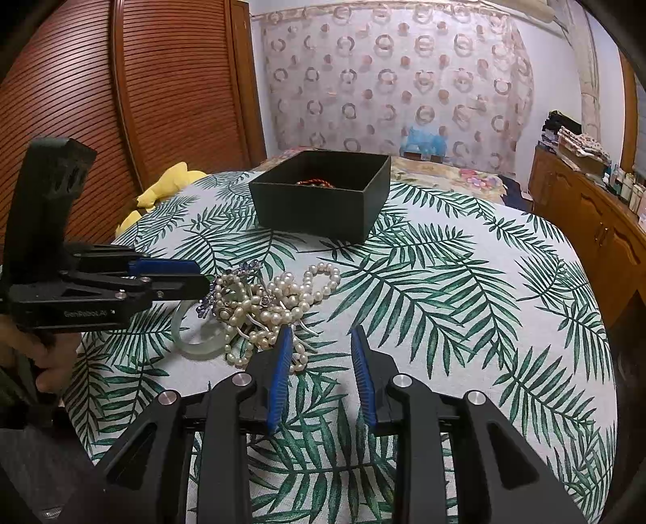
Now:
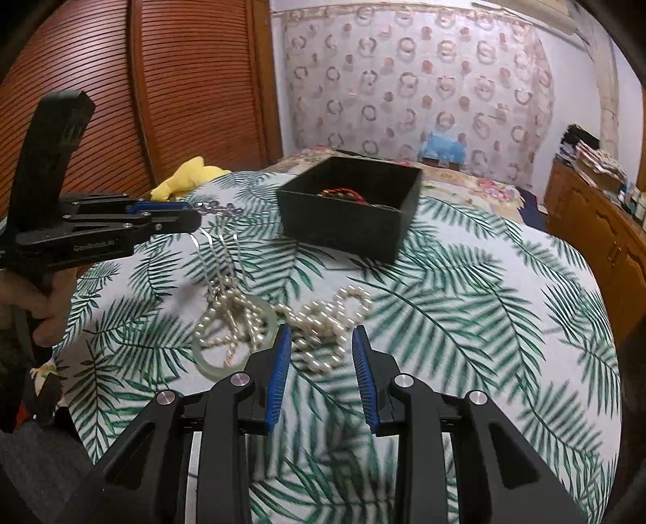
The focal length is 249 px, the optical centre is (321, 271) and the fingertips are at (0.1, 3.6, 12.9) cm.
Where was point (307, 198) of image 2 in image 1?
[277, 188]
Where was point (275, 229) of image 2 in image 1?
[252, 221]
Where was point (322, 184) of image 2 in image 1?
[296, 177]
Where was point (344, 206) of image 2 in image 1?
[313, 193]
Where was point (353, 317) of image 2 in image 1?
[322, 290]
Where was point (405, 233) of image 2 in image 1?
[375, 216]
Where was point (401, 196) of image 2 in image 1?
[368, 180]
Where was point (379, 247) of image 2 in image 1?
[348, 229]
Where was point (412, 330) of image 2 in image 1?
[380, 301]
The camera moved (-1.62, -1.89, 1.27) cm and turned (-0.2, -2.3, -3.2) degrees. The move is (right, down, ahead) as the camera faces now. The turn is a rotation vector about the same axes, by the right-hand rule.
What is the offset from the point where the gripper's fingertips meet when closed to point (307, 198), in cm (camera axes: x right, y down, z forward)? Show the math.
Same point in image 1: (277, 188)
Lens distortion: too large to triangulate
Depth by eye ≈ 22.3 cm
Right of the camera ≈ -1.3 cm
Down from the camera ≈ -6.8 cm
Offset = (right, down, depth) − fingertips = (-1.3, -6.8, 22.3) − (0.1, 3.6, 12.9) = (-1.4, -10.4, 9.4) cm
Between the fingers? no
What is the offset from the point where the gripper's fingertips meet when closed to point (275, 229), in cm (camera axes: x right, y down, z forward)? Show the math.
Same point in image 1: (252, 221)
Lens distortion: too large to triangulate
Depth by eye ≈ 28.8 cm
Right of the camera ≈ -5.4 cm
Down from the camera ≈ -5.0 cm
Offset = (right, down, depth) − fingertips = (-5.4, -5.0, 28.8) − (0.1, 3.6, 12.9) = (-5.5, -8.6, 15.9) cm
Between the fingers? no
